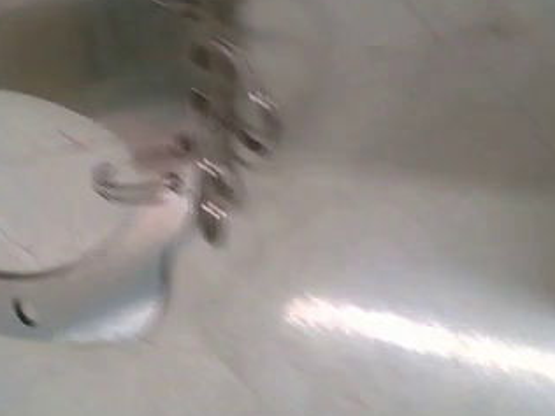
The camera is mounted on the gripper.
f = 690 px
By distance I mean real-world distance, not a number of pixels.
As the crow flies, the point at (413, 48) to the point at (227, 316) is 7 cm.
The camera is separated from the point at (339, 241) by 13 cm.
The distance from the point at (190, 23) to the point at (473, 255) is 6 cm.
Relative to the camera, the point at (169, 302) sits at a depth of 16 cm.
